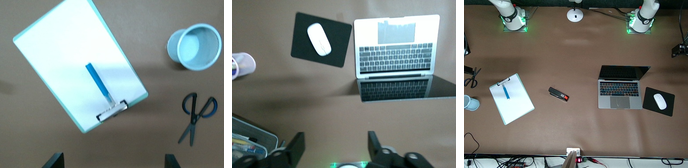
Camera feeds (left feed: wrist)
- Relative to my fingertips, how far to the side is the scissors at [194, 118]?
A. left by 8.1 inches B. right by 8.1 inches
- B. right by 8.1 inches
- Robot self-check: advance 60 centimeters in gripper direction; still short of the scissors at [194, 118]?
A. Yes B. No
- B. No
